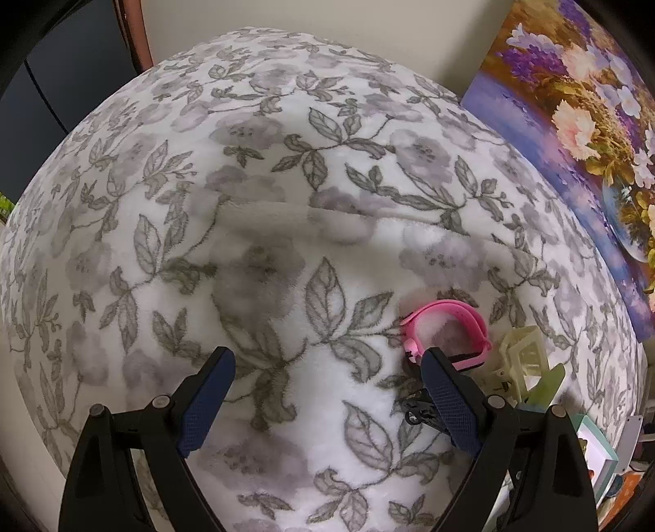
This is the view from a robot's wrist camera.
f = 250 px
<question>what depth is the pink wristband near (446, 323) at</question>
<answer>16.0 centimeters</answer>
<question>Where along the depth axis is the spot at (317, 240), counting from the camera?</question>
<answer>16.6 centimeters</answer>
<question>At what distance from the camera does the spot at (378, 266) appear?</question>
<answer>16.8 centimeters</answer>
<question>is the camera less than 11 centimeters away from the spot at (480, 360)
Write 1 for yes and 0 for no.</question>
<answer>0</answer>
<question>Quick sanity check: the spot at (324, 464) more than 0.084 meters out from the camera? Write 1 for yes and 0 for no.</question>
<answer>1</answer>
